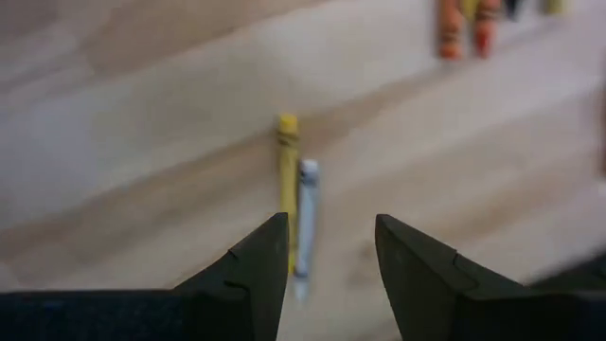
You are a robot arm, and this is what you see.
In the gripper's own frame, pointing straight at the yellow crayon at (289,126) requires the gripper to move up.
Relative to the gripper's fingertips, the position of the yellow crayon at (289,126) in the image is higher.
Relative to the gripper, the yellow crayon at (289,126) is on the left.
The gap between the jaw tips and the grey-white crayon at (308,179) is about 5.7cm.
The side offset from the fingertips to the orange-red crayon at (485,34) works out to 7.9cm right.
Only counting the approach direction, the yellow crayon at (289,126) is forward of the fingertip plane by 5.1cm.
